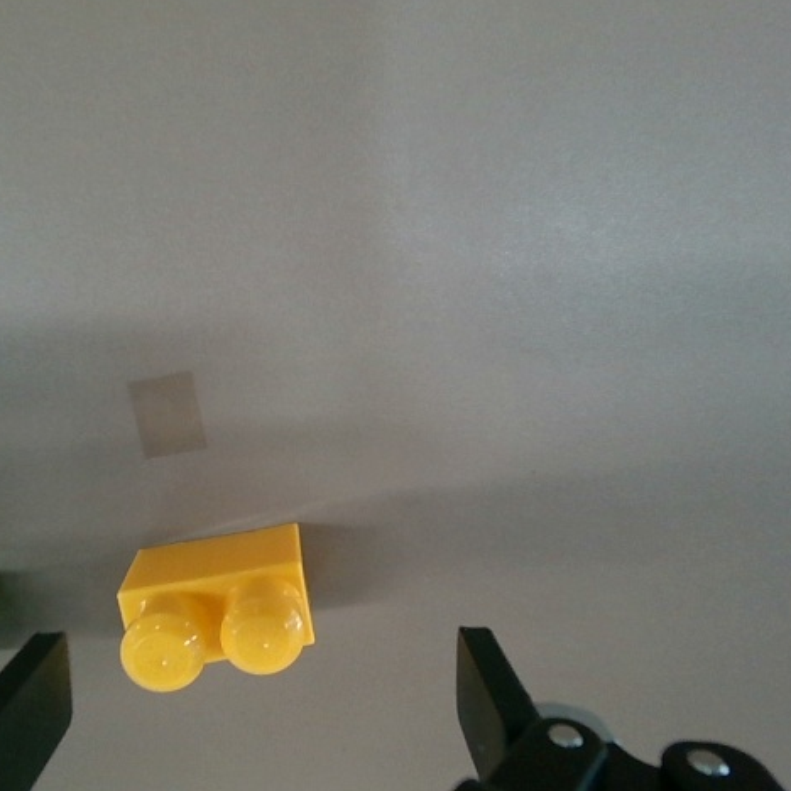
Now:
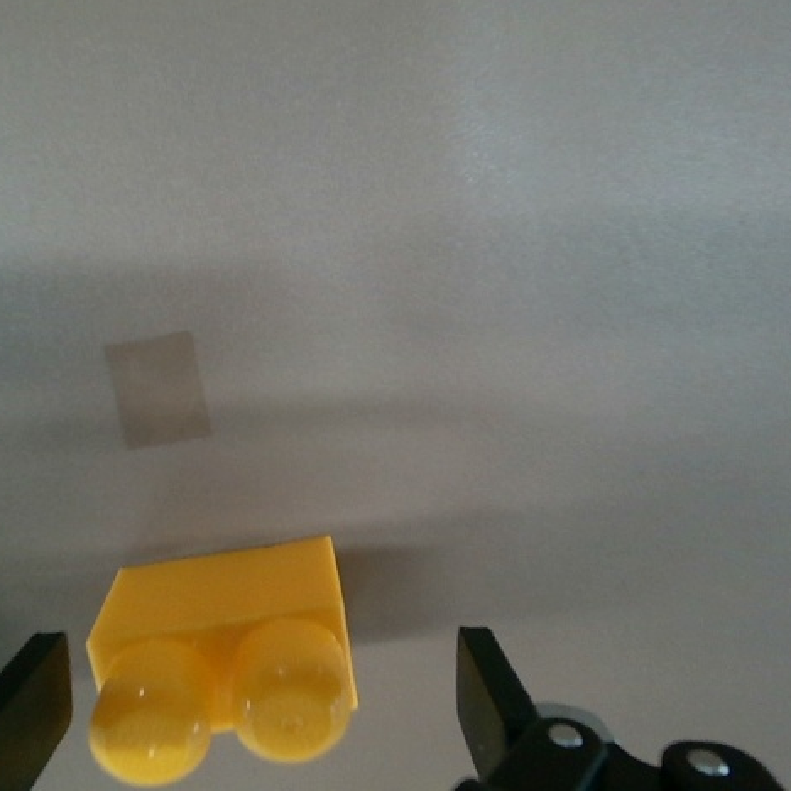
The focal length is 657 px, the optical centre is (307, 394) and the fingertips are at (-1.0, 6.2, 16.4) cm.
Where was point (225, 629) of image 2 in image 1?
[217, 587]
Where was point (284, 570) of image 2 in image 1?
[261, 547]
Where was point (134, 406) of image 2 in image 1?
[150, 427]
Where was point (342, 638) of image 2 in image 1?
[303, 594]
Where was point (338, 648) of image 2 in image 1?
[300, 600]
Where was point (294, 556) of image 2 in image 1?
[269, 538]
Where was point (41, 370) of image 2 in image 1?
[82, 401]
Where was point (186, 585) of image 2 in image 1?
[189, 559]
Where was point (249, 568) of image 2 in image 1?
[235, 547]
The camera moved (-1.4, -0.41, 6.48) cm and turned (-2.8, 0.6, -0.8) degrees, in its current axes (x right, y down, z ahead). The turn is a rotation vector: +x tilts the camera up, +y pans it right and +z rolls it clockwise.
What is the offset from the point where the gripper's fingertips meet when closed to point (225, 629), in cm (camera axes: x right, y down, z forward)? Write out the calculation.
In image 1: (217, 587)
Lens distortion: small
Without the rotation = (217, 587) rotated by (2.8, -0.6, 0.8) degrees = (209, 552)
Shift in y = 552 - 629 = -77 px
Pixels from centre = 552 - 394 = 158 px
Depth = (focal length * move down - pixels from centre * move ahead) / shift = (657 * (-0.41) - 158 * 6.48) / (-77) = (-269.37 - 1023.84) / (-77) = -1293.21 / (-77) = 16.8 cm
Right of the camera = (x - centre x) * depth / focal length = (225 - 307) * 16.8 / 657 = -2.1 cm
Down from the camera = (y - centre y) * depth / focal length = (629 - 394) * 16.8 / 657 = 6.0 cm
From the fingertips = (right, down, depth) - fingertips = (-2.1, 6.0, 16.8) - (-1.0, 6.2, 16.4) = (-1.1, -0.2, 0.4) cm
Would the fingertips close on that exact spot? yes
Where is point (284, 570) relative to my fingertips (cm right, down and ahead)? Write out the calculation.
In image 1: (261, 547)
Lens distortion: small
Without the rotation = (261, 547) rotated by (2.8, -0.6, 0.8) degrees = (253, 513)
Shift in y = 513 - 570 = -57 px
Pixels from centre = 513 - 394 = 119 px
Depth = (focal length * move down - pixels from centre * move ahead) / shift = (657 * (-0.41) - 119 * 6.48) / (-57) = (-269.37 - 771.12) / (-57) = -1040.49 / (-57) = 18.3 cm
Right of the camera = (x - centre x) * depth / focal length = (284 - 307) * 18.3 / 657 = -0.6 cm
Down from the camera = (y - centre y) * depth / focal length = (570 - 394) * 18.3 / 657 = 4.9 cm
From the fingertips = (right, down, depth) - fingertips = (-0.6, 4.9, 18.3) - (-1.0, 6.2, 16.4) = (0.4, -1.3, 1.9) cm
Would the fingertips close on that exact spot? no
